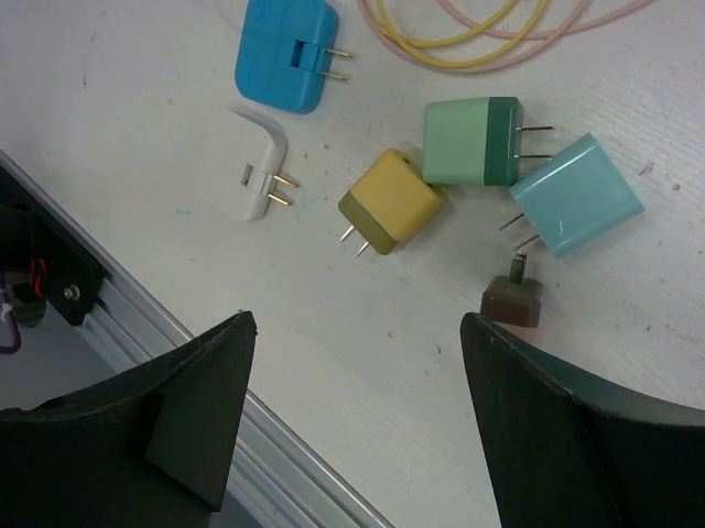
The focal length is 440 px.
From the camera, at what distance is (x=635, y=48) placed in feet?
0.632

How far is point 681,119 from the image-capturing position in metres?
0.190

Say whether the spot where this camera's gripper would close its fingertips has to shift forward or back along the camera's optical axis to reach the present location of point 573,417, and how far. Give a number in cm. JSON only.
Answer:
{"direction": "back", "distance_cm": 7.9}

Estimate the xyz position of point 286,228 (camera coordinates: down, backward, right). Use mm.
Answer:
(-28, -289, -49)

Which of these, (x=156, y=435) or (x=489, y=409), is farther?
(x=489, y=409)

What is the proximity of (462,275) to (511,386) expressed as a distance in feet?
0.486

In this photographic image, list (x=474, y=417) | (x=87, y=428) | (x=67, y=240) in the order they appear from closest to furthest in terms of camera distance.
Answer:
(x=87, y=428) → (x=474, y=417) → (x=67, y=240)

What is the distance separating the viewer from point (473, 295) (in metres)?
0.244

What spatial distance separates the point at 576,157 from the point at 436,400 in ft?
0.518

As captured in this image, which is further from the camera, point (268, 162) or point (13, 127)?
point (13, 127)

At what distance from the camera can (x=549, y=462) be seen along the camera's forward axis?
0.262 feet

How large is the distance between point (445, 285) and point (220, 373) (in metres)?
0.161

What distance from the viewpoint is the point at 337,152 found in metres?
0.264

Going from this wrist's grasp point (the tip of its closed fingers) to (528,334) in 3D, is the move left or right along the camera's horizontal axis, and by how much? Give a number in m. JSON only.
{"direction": "right", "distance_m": 0.078}

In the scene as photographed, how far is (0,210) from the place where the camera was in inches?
14.47

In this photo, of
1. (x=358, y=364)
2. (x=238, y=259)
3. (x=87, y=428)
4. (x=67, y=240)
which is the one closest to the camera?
(x=87, y=428)

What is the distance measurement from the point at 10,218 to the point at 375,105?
33.8cm

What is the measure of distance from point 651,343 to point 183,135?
32.0cm

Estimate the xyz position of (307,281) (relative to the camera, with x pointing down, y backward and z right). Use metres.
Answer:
(0.007, -0.289, -0.036)

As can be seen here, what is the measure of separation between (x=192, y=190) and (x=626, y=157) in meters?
0.276

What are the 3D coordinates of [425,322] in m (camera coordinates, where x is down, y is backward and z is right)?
(0.031, -0.259, 0.038)

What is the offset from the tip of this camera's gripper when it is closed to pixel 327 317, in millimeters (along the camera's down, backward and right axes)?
(13, -138, -21)

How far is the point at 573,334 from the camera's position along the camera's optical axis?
0.738 ft

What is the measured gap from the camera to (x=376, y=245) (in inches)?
9.27

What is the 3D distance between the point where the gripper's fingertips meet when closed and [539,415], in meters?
0.075

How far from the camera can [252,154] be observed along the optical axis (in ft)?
0.892

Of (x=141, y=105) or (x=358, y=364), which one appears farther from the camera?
(x=141, y=105)
